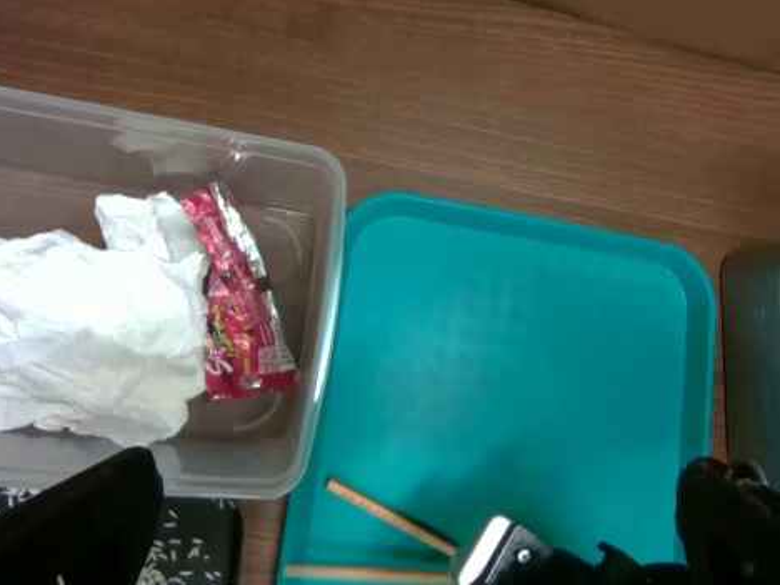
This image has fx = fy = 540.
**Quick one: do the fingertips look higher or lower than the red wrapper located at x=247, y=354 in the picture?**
In the picture, the fingertips appear lower than the red wrapper located at x=247, y=354.

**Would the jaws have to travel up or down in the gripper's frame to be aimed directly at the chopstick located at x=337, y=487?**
Move the gripper down.

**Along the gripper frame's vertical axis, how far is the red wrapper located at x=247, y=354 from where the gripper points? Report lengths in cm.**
Move the gripper 12.1cm down.

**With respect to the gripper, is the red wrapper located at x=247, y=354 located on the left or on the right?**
The answer is left.

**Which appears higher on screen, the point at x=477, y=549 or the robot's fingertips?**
The robot's fingertips are higher in the photo.

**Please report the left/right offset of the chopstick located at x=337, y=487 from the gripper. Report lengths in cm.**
Around 5.6cm to the left.

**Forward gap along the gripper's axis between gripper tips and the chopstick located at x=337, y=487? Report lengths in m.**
About 0.195m, forward only.

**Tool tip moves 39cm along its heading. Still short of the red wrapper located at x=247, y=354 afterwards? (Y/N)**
N

